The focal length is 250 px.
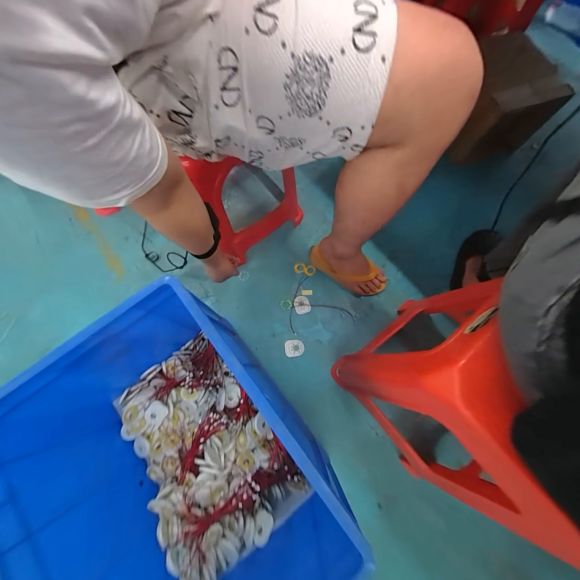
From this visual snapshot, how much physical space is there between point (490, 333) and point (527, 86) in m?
1.11

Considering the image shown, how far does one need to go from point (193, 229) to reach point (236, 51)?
0.24 m

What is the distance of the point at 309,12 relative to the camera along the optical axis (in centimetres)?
28.3

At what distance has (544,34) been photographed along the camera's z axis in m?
1.55

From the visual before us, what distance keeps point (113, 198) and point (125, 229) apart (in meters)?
0.73

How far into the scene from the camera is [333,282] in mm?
844

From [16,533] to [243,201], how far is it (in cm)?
94.3

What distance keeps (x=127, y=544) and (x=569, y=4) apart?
3104 mm

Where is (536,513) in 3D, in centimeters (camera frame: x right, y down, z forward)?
(29.0, 26.2, 29.5)

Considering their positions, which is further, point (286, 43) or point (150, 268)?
point (150, 268)

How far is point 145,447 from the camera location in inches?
25.74

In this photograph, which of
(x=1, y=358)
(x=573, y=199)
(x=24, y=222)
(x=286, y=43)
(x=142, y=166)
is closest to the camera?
(x=142, y=166)

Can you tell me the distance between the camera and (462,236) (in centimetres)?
90.8

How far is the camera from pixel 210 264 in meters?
0.58

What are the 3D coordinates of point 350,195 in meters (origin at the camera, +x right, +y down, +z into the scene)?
(0.113, -0.176, 0.467)

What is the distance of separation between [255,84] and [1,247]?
1126 mm

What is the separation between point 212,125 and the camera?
0.35 m

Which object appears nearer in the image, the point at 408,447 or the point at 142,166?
the point at 142,166

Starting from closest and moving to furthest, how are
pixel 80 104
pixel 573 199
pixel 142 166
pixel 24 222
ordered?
pixel 80 104, pixel 142 166, pixel 573 199, pixel 24 222

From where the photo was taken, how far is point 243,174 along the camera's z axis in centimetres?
94.5

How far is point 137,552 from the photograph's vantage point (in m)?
0.51

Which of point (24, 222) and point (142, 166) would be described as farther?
point (24, 222)

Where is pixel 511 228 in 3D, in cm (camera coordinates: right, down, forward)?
(82.1, -22.9, 93.1)
